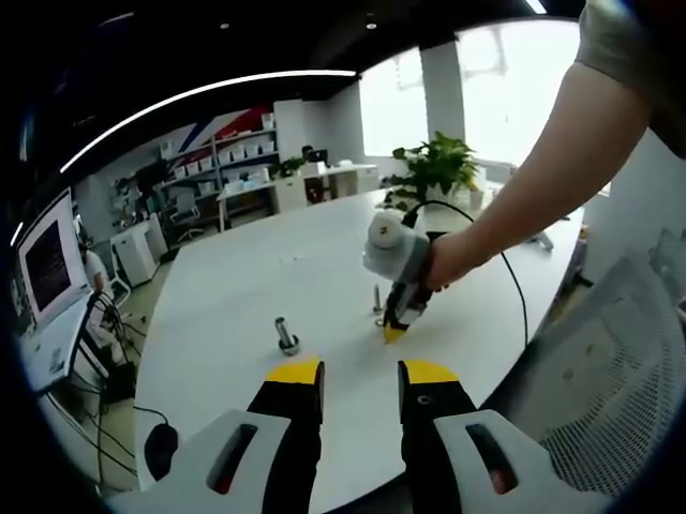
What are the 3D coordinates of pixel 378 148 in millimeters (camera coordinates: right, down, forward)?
(381, -2116, 3829)

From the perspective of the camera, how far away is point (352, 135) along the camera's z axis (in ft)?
14.464

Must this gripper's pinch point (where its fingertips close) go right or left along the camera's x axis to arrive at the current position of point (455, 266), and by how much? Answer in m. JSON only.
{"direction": "right", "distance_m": 0.120}

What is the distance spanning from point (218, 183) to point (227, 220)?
5.209 ft

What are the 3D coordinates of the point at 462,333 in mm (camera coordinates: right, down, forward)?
(181, 123, 352)

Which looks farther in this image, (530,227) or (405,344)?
(405,344)

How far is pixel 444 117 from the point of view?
89.84 inches

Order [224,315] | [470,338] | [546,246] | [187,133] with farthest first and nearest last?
1. [187,133]
2. [546,246]
3. [224,315]
4. [470,338]

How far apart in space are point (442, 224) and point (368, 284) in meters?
0.472

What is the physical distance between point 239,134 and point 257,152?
2.291ft

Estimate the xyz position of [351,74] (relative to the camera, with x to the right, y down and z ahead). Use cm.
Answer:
(-14.7, -379.4, 342.5)

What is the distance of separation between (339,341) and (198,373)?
10.66 inches

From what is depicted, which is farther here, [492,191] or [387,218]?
[492,191]

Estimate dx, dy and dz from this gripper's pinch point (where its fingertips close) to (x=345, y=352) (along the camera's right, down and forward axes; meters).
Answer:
(-0.018, 0.094, 0.221)

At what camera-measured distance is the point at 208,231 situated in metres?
3.735

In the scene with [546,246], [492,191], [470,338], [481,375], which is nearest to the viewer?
[481,375]

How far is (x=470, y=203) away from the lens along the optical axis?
3.297 feet

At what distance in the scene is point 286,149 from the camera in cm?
477.3

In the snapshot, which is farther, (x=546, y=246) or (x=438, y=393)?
(x=546, y=246)

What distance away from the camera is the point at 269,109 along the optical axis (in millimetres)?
4374

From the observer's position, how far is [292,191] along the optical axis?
2.876m

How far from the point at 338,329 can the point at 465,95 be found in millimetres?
2863

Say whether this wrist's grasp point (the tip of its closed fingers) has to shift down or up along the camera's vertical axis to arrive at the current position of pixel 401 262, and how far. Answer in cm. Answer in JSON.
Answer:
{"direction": "up", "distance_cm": 5.0}

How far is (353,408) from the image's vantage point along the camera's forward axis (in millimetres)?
256

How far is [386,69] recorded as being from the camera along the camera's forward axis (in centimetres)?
286.2

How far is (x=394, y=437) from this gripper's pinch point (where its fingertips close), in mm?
189

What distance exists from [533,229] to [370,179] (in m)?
3.237
